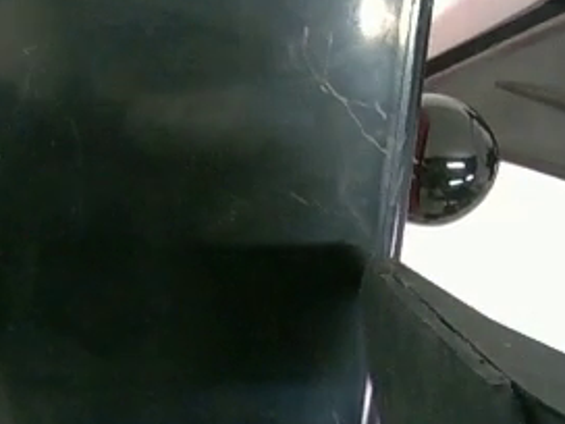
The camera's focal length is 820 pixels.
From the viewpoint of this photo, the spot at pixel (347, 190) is 154 millimetres away.
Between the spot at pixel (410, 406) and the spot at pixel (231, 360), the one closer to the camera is the spot at pixel (410, 406).
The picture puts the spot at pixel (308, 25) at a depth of 146 millimetres.
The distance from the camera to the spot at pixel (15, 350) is 150 millimetres.
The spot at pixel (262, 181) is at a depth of 151 millimetres.
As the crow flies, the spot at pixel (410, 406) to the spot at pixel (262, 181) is 49 millimetres.
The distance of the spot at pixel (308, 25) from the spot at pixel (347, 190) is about 31 millimetres.
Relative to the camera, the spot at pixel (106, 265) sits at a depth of 150 millimetres.
